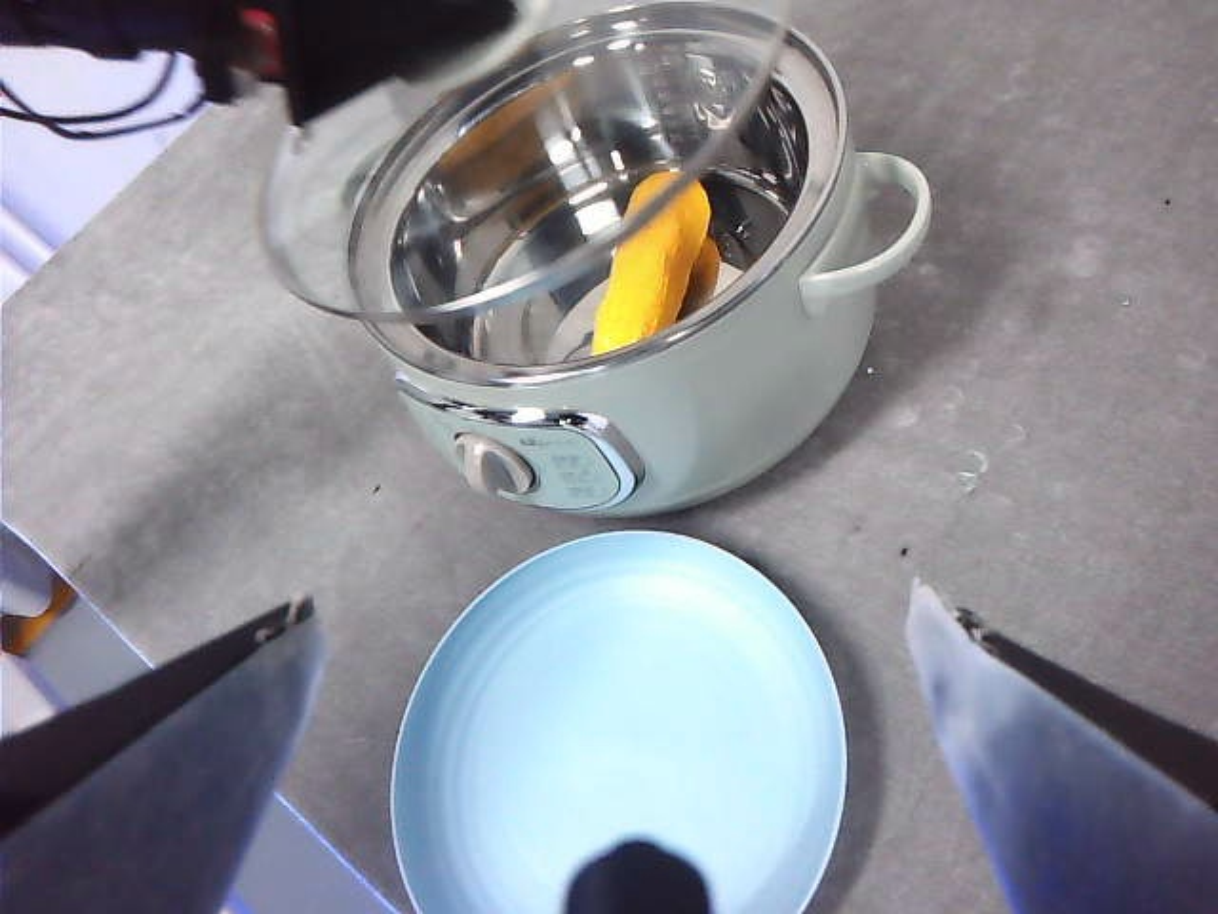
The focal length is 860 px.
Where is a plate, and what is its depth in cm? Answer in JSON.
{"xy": [619, 732], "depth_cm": 38.4}
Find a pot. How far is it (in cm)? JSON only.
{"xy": [686, 381], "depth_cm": 34.0}
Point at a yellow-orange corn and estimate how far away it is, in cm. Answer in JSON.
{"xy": [648, 267], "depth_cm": 41.6}
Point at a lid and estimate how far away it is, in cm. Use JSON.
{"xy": [383, 191], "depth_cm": 43.4}
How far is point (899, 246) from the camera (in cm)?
32.6
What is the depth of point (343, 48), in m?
0.330
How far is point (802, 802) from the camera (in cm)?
34.3
